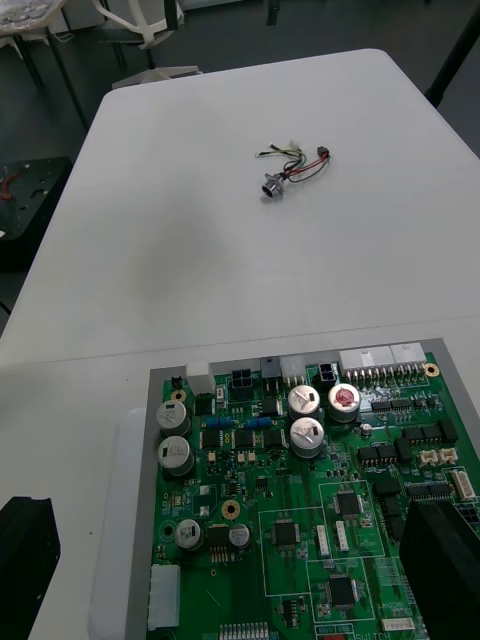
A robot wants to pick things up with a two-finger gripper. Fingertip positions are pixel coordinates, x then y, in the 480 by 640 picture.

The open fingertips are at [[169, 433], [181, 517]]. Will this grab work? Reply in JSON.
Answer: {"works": false, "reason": "blocked"}

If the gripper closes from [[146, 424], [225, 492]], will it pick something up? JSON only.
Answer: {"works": false, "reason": "blocked"}

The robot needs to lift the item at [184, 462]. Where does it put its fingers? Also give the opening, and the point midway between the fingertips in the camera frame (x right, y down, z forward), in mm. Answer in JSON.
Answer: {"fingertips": [[143, 472], [212, 441]], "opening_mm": 41, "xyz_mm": [-32, 77, 222]}

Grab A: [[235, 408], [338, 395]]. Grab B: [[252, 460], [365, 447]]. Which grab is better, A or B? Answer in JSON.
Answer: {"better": "B", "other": "blocked"}

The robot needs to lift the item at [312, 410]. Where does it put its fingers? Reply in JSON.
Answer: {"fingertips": [[272, 395], [336, 463]]}

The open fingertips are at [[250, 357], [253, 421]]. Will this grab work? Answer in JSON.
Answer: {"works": false, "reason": "blocked"}

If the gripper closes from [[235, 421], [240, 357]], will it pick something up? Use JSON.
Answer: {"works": true}

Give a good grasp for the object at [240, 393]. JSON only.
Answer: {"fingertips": [[240, 356], [246, 423]]}

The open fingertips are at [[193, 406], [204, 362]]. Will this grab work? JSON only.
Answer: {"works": true}

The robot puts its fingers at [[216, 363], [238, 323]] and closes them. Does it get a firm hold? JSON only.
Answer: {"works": false, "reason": "misses"}

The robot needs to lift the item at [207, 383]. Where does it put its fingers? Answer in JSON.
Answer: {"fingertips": [[182, 417], [227, 356]]}

